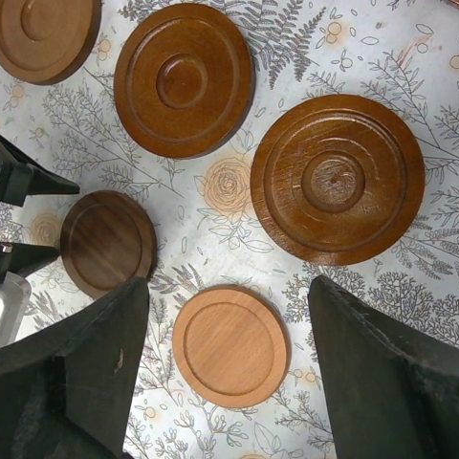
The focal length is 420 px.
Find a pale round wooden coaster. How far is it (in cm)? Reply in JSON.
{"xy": [230, 346], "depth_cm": 30.2}
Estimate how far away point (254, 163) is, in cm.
28.1
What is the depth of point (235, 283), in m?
0.304
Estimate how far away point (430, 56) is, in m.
0.252
